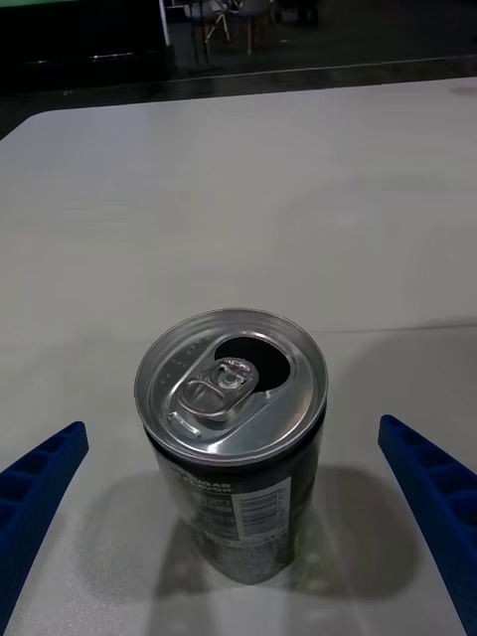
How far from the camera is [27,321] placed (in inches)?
11.33

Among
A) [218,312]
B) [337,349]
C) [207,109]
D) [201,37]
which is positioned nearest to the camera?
[218,312]

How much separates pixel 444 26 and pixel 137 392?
5302 millimetres

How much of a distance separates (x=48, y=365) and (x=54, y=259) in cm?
12.9

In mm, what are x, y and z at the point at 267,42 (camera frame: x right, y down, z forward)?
(333, -3010, 4190)

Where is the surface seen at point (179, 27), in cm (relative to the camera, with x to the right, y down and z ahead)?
(-63.1, -320.4, 423.0)

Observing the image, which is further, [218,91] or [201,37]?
[201,37]

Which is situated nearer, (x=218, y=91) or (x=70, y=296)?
(x=70, y=296)

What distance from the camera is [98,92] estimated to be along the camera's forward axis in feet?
11.931

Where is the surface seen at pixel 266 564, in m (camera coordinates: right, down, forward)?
(0.011, 0.092, 0.145)

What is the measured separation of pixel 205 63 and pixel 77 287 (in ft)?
14.608

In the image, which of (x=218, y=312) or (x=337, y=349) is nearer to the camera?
(x=218, y=312)

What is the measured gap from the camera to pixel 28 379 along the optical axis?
24.8 centimetres

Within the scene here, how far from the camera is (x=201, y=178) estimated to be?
445mm

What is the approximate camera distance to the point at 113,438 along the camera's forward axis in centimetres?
21.2

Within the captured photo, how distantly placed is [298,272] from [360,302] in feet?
0.180

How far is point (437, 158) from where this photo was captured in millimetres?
437

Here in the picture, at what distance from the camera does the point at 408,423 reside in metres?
0.205

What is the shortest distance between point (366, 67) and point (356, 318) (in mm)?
4114

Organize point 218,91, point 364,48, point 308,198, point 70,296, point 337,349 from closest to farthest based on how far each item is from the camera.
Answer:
point 337,349, point 70,296, point 308,198, point 218,91, point 364,48

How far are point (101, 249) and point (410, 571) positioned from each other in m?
0.320

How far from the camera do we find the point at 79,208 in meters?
0.415

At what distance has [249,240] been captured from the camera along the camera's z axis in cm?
34.3
